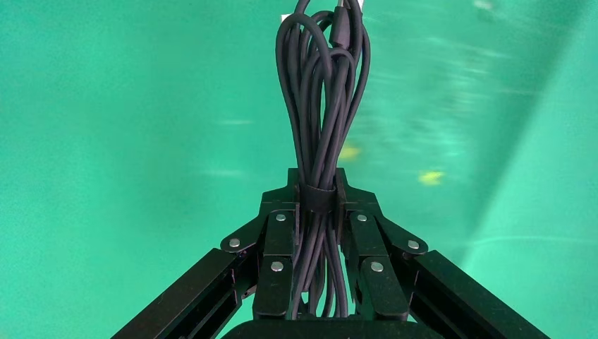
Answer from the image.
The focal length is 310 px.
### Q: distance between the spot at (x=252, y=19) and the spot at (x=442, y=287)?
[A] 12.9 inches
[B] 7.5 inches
[B] 7.5 inches

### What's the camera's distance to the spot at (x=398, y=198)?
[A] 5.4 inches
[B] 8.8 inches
[B] 8.8 inches

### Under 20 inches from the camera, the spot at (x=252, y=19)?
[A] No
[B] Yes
[B] Yes

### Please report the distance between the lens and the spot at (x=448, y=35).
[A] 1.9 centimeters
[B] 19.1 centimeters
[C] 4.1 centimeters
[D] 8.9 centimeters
[B] 19.1 centimeters

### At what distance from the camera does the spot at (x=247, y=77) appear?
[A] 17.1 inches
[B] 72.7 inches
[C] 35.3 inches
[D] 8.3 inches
[D] 8.3 inches

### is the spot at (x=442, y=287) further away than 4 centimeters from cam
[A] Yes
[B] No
[A] Yes

